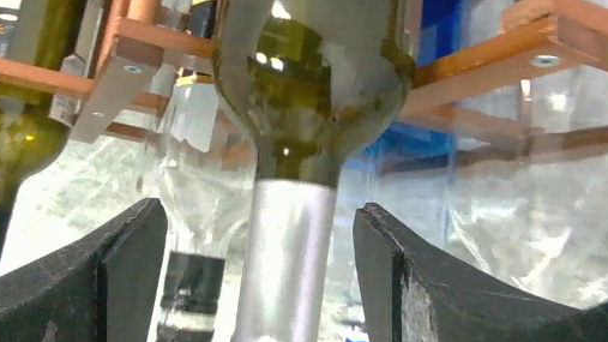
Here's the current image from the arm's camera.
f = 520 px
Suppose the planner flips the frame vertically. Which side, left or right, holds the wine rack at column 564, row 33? Right
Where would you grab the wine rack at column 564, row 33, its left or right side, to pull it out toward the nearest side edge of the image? Right
